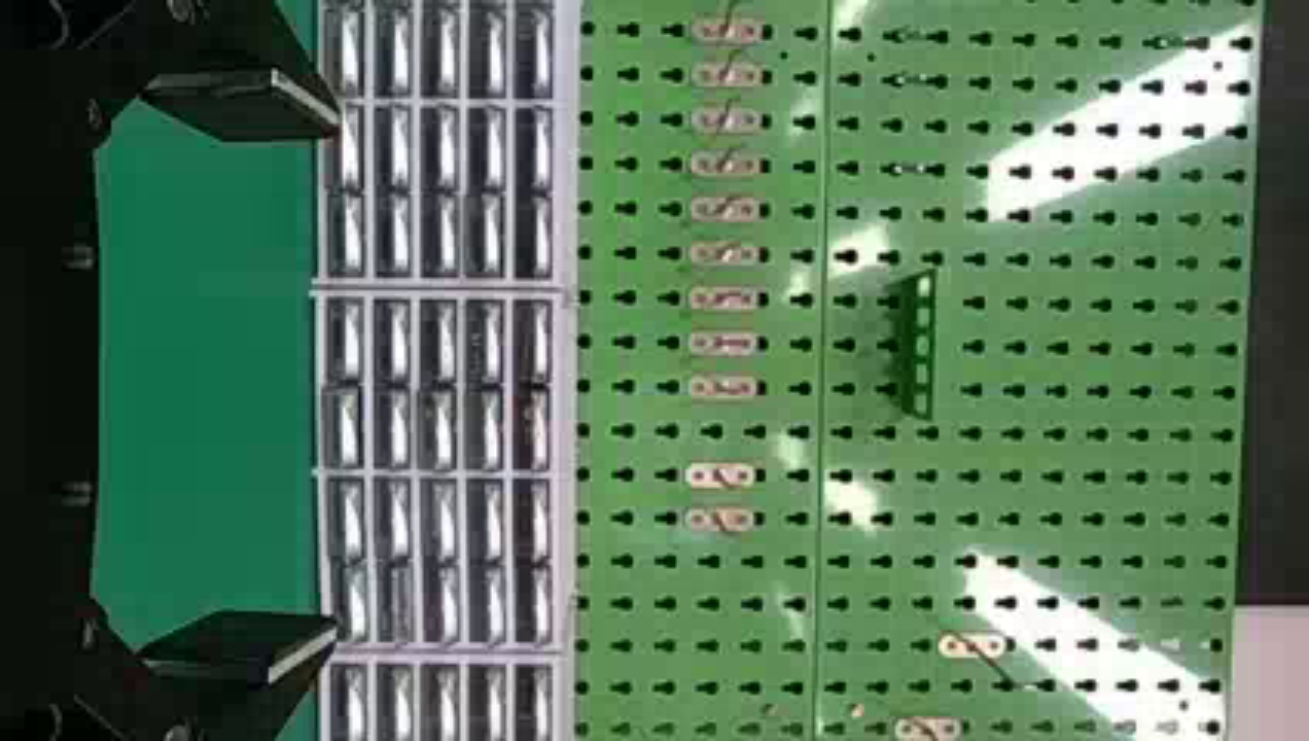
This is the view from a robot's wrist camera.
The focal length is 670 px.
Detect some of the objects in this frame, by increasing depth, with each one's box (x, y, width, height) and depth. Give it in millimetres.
- green pegboard: [577, 0, 683, 741], 727 mm
- beige connector plate: [939, 633, 71, 25], 769 mm

